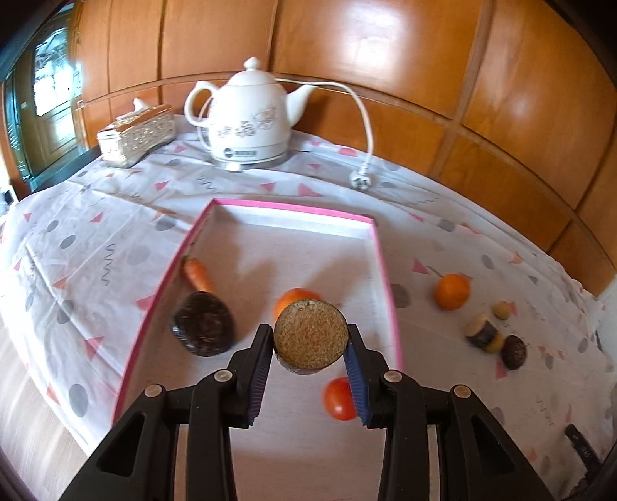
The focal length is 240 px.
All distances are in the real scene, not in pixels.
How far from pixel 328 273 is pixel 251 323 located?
0.09 metres

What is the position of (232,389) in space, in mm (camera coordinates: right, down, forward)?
(-25, 41, 70)

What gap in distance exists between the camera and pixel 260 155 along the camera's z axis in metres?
0.36

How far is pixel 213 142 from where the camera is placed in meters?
0.34

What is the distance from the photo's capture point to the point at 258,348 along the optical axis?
0.09 meters

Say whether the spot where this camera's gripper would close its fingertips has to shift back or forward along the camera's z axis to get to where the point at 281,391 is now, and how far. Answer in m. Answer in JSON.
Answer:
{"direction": "forward", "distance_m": 0.022}

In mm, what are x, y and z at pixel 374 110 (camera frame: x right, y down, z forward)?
(129, -297, 361)

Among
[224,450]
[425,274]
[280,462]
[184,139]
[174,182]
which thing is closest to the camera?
[224,450]

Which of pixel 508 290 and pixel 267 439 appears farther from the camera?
pixel 508 290

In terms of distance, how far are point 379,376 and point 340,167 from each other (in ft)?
1.32

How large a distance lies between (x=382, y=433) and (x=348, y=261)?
0.17 meters

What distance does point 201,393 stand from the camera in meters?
0.06

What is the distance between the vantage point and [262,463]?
115 mm

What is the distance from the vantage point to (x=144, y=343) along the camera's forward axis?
13.7 cm

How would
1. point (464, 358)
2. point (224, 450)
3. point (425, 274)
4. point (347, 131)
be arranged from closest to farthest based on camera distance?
point (224, 450) → point (464, 358) → point (425, 274) → point (347, 131)

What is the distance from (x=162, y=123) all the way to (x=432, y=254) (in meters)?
0.59

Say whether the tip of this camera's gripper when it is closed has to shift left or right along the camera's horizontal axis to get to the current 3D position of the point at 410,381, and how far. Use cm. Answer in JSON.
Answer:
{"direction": "right", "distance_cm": 3.7}

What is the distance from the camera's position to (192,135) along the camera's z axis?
17.91 inches

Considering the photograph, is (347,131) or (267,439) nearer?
(267,439)

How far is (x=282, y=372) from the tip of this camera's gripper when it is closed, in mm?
56

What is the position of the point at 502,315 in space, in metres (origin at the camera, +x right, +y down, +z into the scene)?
(0.260, 0.064, 0.230)

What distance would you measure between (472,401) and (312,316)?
2.93 inches

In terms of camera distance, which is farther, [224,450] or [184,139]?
[184,139]

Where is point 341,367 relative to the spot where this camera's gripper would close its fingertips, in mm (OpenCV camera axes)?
(27, 42, 40)

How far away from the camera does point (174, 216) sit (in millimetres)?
266

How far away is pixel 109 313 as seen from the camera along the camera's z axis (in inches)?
6.50

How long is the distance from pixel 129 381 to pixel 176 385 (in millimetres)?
37
